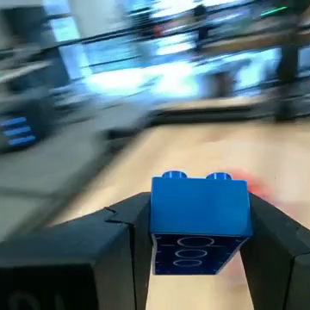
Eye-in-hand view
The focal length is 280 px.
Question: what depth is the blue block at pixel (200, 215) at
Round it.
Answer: roughly 4 inches

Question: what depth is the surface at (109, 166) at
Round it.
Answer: roughly 26 inches

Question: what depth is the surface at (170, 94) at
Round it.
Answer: roughly 158 inches

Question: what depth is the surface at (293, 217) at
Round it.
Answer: roughly 15 inches

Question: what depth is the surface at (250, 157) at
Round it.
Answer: roughly 22 inches

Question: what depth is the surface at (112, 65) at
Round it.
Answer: roughly 188 inches

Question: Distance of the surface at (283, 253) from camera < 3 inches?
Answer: yes

